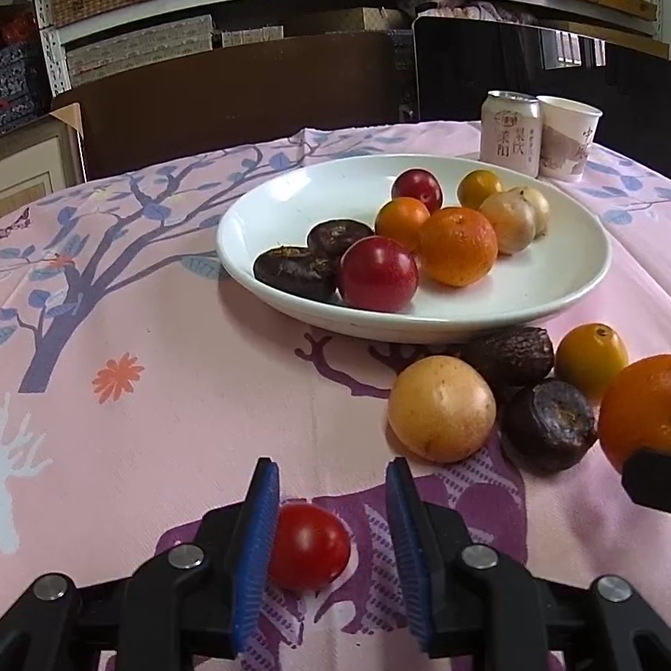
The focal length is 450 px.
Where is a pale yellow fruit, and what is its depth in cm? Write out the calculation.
Position in the image: (442, 409)
Edge pixels: (416, 361), (465, 459)
Size in the image = sqrt((465 - 416)^2 + (459 - 361)^2) = 110 px
Real size ≈ 4.3 cm
Depth = focal length * real size / size in the image = 450 * 4.3 / 110 = 17.6 cm
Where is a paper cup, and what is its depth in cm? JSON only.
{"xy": [570, 138], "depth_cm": 37.7}
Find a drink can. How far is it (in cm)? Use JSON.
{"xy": [511, 132], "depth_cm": 37.9}
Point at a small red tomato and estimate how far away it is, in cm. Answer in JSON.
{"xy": [310, 546], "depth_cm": 13.1}
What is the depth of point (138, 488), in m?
0.174
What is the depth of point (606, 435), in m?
0.127
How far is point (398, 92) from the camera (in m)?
1.030
